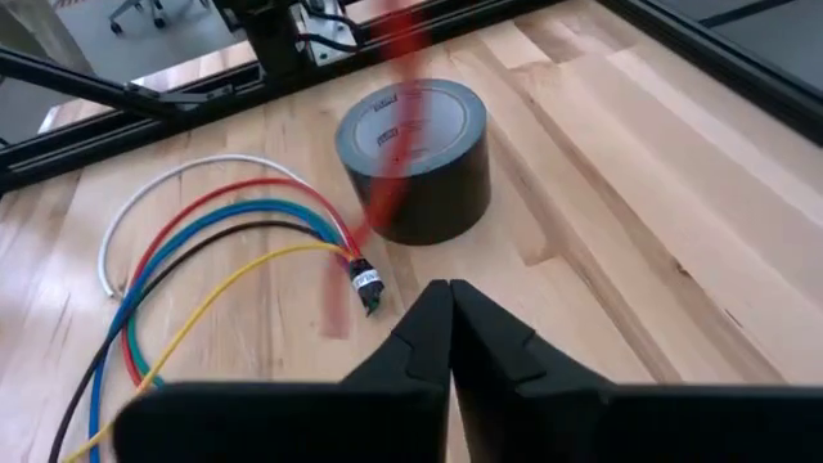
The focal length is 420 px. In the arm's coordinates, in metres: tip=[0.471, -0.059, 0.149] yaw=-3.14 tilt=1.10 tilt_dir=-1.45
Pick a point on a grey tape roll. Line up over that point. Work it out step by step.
Grey tape roll: at (446, 194)
Where the gripper would land: (493, 447)
Error right in the image ≈ -0.009 m
Error up in the image ≈ 0.141 m
Image right, in the arm's axes = (cos(yaw), sin(yaw)) = (cos(-3.14), sin(-3.14)) = (-1.000, -0.002)
Image up, in the arm's axes = (-sin(yaw), cos(yaw)) = (0.002, -1.000)
Move = error right · image right + error up · image up = -0.009 · (-1.000, -0.002) + 0.141 · (0.002, -1.000) = (0.009, -0.141) m
Target = tip + move = (0.471, -0.059) + (0.009, -0.141) = (0.480, -0.200) m
Length of the move = √(0.009² + (-0.141)²) = 0.141 m
Lined up to begin with (within 0.02 m)? 0.141 ≥ 0.02, so no
